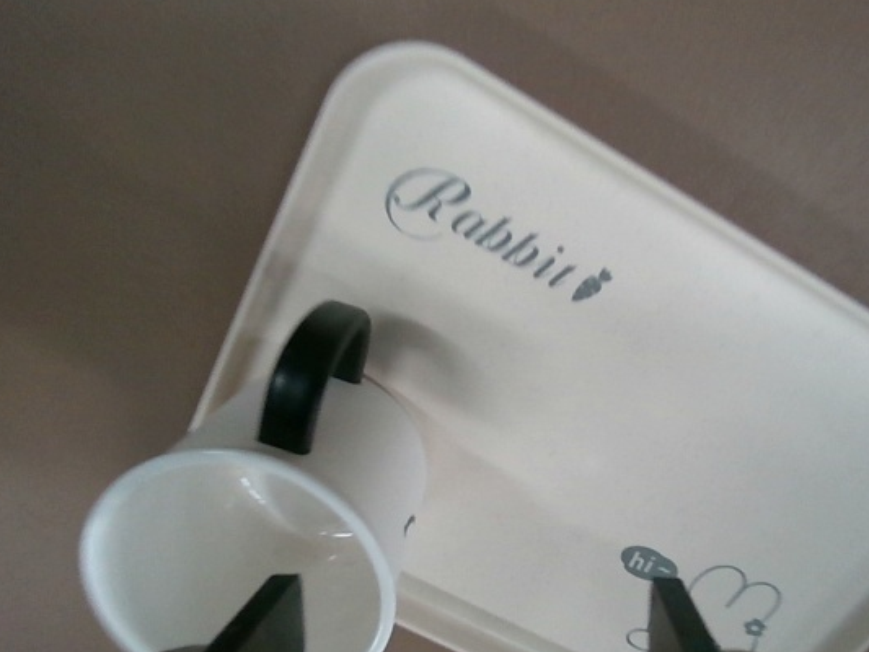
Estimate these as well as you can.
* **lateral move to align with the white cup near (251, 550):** Left: 9.8 centimetres
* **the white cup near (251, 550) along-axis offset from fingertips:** 9.2 centimetres
